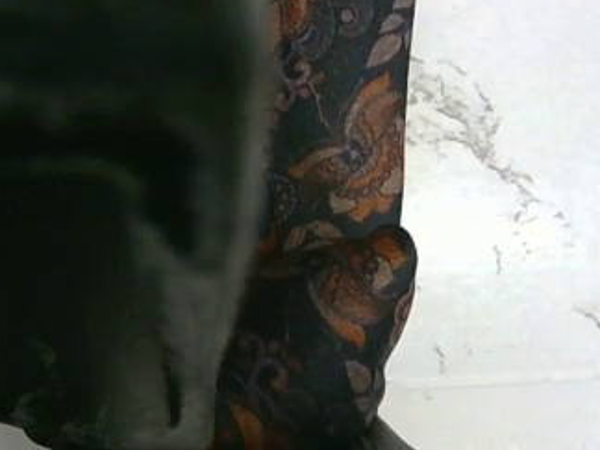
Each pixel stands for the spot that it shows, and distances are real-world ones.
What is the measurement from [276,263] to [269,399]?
0.070 feet

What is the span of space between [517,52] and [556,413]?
0.270 ft

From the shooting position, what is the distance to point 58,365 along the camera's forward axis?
0.07 meters

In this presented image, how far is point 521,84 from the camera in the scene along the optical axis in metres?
0.15

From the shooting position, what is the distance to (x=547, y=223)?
6.13 inches

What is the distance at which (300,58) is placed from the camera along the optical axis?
13.0cm

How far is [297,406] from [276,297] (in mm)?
17

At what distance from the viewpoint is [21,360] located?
0.06 meters

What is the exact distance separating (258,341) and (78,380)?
4.3 cm

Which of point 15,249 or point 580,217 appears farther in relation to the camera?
point 580,217

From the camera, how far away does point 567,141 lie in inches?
5.95

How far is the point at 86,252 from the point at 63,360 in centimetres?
1.8

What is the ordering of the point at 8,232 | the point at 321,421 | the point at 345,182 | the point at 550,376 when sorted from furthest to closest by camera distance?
the point at 550,376, the point at 345,182, the point at 321,421, the point at 8,232

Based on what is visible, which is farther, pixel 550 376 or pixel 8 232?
pixel 550 376

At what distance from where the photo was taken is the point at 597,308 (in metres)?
0.16

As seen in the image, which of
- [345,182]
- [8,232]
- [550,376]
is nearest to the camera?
[8,232]

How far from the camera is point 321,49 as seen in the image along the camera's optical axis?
0.13 m

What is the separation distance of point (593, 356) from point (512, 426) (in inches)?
0.95

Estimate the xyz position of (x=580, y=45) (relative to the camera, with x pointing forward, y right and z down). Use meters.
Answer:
(0.146, 0.053, -0.033)

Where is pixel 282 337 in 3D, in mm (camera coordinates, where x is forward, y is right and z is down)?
(110, -3, 17)

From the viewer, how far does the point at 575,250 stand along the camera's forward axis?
0.520 ft

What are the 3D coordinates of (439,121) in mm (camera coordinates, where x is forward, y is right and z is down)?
(146, 27, -20)
